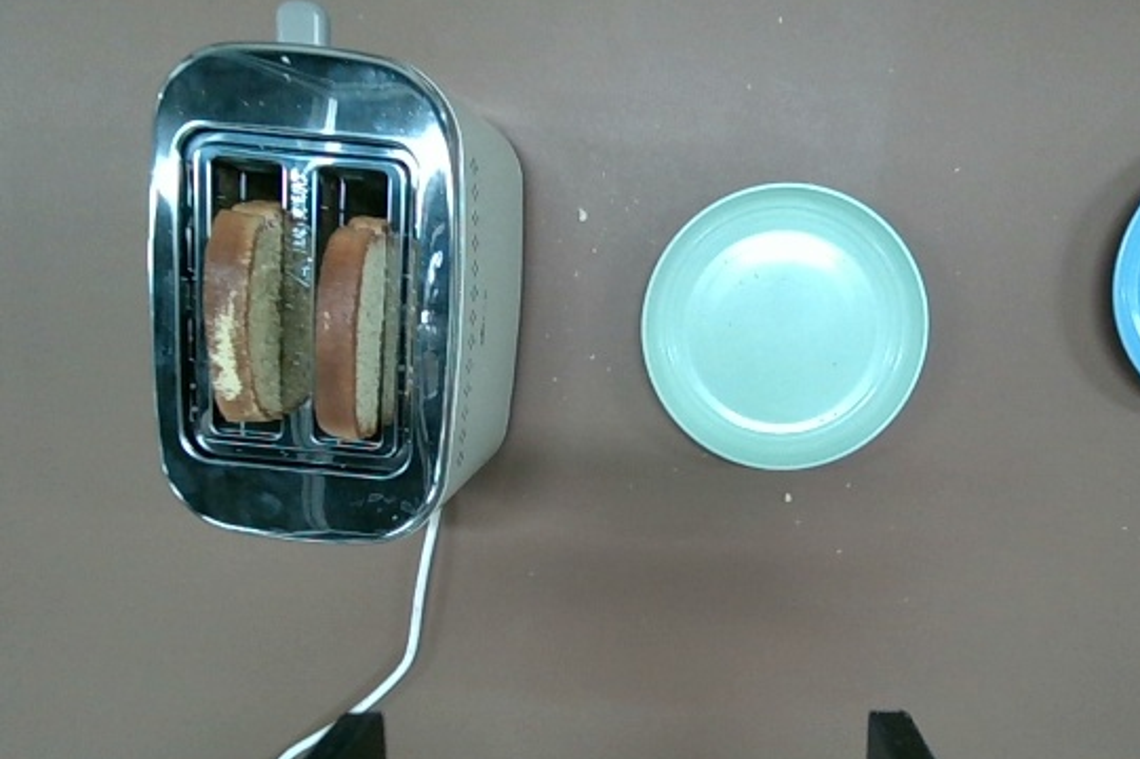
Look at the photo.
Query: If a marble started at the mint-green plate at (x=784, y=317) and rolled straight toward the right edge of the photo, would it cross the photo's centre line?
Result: no
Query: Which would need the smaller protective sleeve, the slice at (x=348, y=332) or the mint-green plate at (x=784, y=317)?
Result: the slice
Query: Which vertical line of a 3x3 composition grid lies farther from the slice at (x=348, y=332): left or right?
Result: right
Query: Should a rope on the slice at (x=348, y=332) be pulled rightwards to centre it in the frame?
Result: yes
